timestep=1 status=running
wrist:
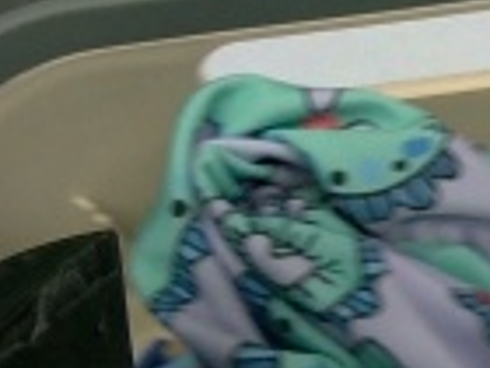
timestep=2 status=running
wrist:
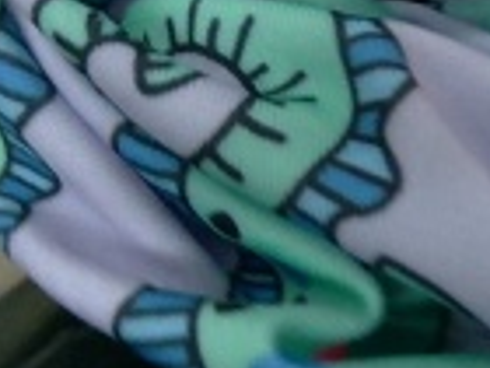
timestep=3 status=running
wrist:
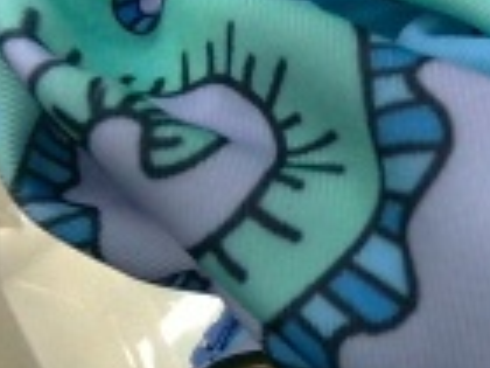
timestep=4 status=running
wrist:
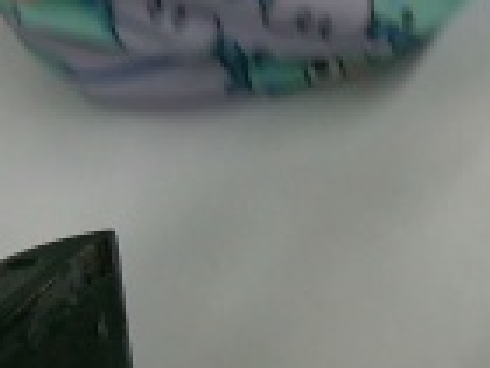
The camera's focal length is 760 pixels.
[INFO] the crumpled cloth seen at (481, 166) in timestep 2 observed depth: 6 cm
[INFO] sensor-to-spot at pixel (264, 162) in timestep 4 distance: 20 cm
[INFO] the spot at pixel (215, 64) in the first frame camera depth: 18 cm
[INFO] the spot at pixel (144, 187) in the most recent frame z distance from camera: 20 cm
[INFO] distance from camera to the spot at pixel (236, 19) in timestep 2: 6 cm
